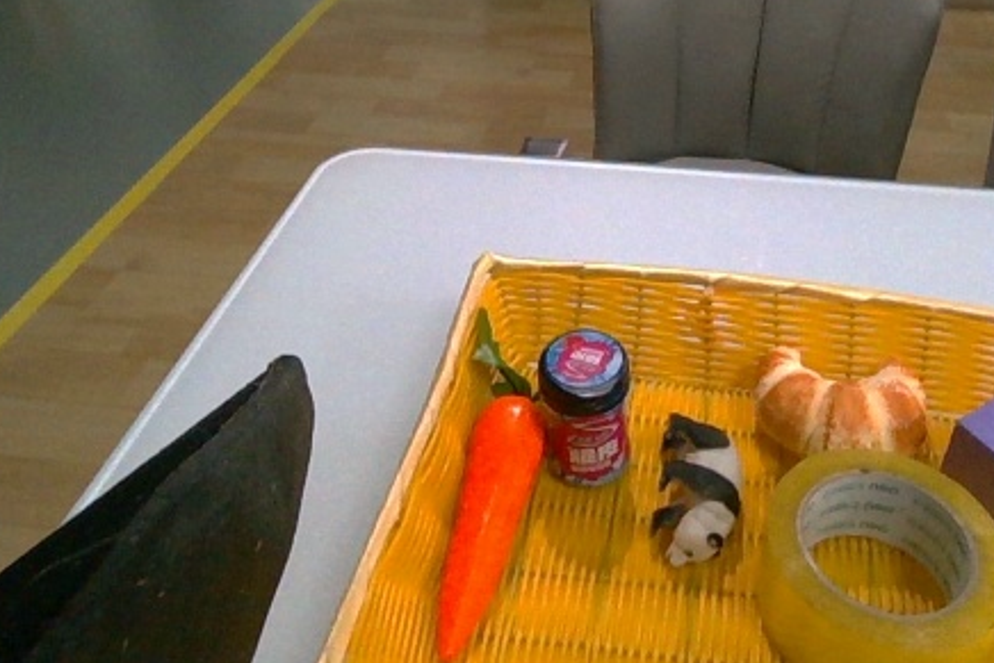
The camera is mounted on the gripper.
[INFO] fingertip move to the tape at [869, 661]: 11.1 centimeters right, 28.7 centimeters down and 15.4 centimeters forward
